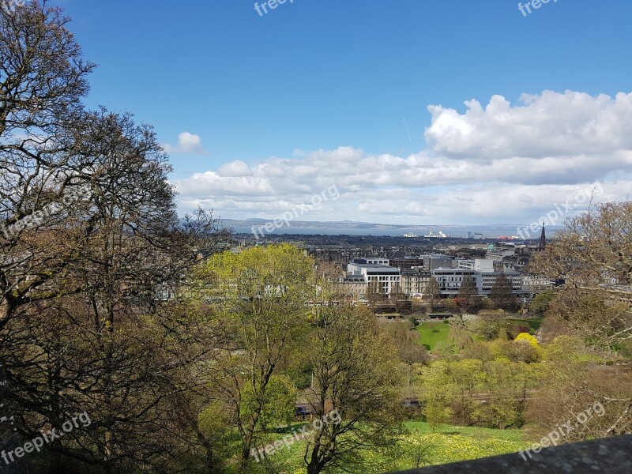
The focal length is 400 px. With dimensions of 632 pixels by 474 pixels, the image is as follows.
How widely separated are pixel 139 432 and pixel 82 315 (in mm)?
3669

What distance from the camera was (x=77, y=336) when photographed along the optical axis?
7.31 metres

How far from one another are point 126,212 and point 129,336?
274 cm

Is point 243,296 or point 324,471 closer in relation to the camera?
point 324,471

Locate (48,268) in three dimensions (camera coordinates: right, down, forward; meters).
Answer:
(-4.62, 0.55, 6.85)

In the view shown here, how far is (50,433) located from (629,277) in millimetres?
12625

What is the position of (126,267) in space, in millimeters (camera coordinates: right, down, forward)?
(-3945, 634, 8258)

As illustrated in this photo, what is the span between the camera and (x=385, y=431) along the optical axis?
1421 centimetres

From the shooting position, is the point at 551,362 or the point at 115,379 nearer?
the point at 115,379

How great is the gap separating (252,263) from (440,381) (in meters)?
18.4

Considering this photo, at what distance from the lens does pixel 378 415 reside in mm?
13992

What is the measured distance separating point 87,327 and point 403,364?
2789cm

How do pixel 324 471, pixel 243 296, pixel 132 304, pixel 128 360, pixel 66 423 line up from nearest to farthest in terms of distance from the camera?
pixel 66 423 < pixel 128 360 < pixel 132 304 < pixel 324 471 < pixel 243 296

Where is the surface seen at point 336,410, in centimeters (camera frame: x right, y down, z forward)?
(70, 598, 1366)

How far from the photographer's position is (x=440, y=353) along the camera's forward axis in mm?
44812

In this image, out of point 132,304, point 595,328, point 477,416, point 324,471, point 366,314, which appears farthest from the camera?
point 477,416

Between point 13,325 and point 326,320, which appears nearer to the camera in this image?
point 13,325

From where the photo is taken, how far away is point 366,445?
13.9 metres

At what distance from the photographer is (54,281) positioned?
719 centimetres

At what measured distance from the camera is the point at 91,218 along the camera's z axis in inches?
341

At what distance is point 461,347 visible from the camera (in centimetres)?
4703

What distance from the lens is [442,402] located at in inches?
1060

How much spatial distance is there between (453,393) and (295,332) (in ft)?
55.7
